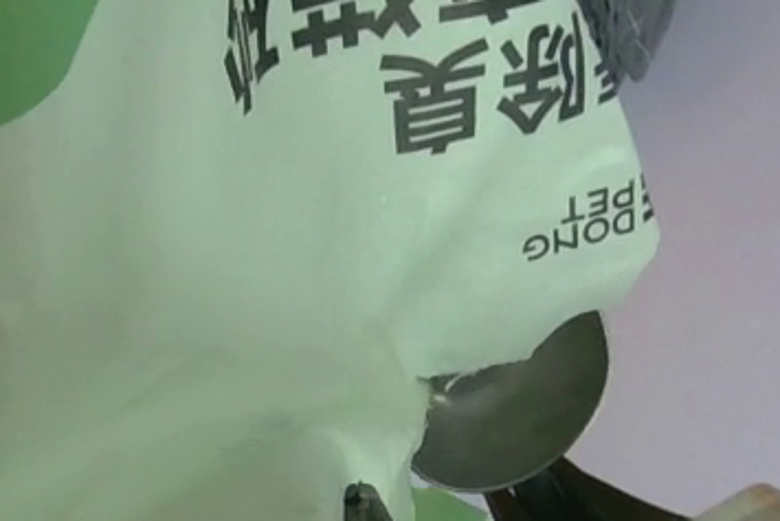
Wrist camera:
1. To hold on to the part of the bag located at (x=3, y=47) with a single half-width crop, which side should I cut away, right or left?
right
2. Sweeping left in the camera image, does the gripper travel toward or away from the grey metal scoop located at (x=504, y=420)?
away from
